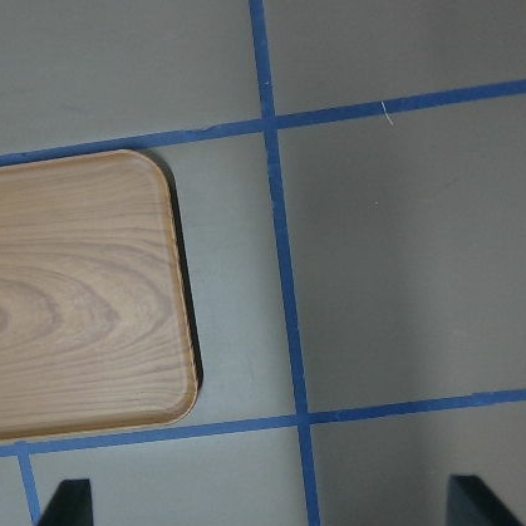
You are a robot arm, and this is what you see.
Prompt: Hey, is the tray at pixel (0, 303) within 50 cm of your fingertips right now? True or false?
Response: true

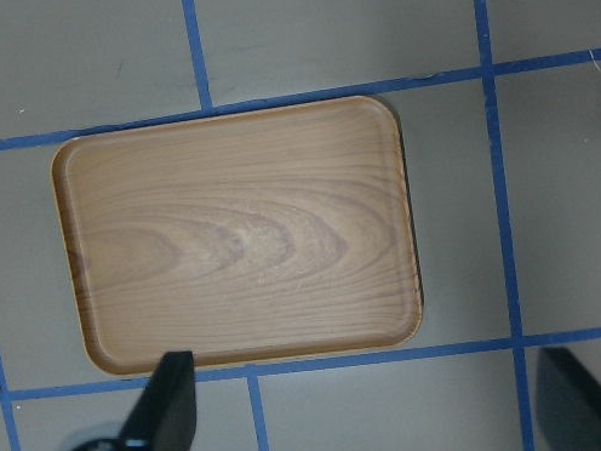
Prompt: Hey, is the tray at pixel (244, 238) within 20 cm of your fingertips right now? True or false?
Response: false

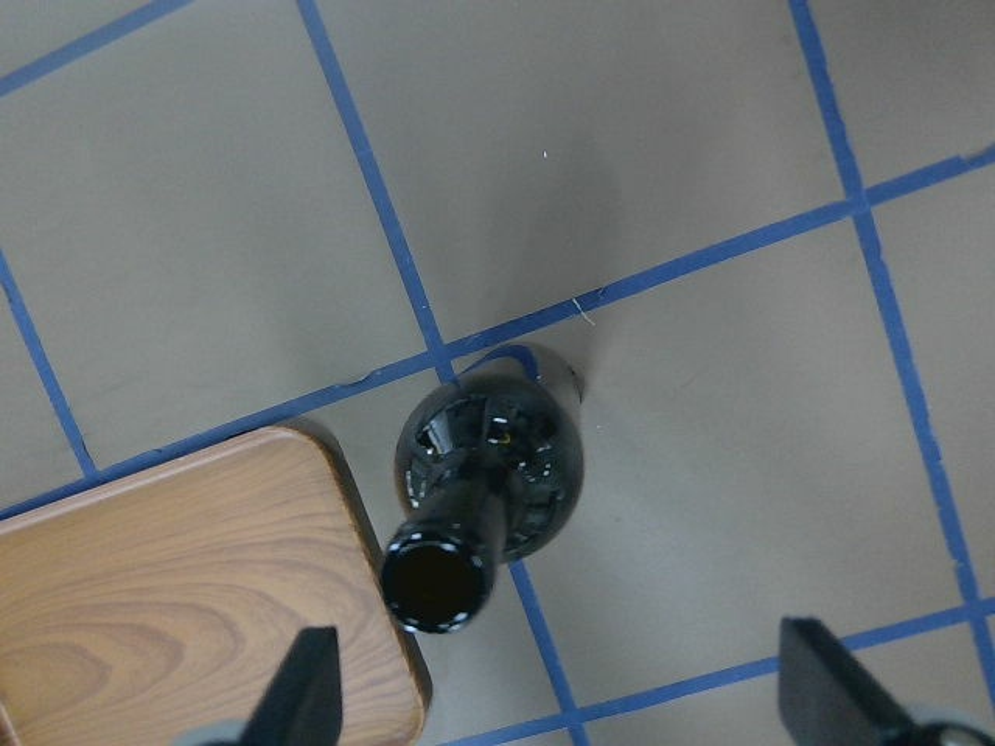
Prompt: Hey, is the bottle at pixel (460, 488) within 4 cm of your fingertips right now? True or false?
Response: false

